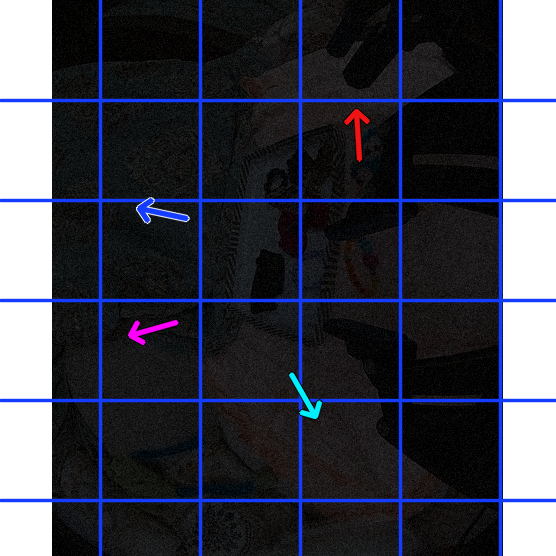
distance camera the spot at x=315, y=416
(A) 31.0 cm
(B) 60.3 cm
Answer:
(A)
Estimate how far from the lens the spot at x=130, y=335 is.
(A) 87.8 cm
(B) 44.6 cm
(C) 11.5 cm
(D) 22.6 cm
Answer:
(B)
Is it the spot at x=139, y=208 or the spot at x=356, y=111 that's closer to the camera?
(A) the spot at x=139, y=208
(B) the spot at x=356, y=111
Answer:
(B)
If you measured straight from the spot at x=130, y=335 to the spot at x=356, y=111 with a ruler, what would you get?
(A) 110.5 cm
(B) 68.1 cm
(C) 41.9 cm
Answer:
(B)
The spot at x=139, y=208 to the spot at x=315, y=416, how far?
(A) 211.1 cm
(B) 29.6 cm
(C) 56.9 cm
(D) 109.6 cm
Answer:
(C)
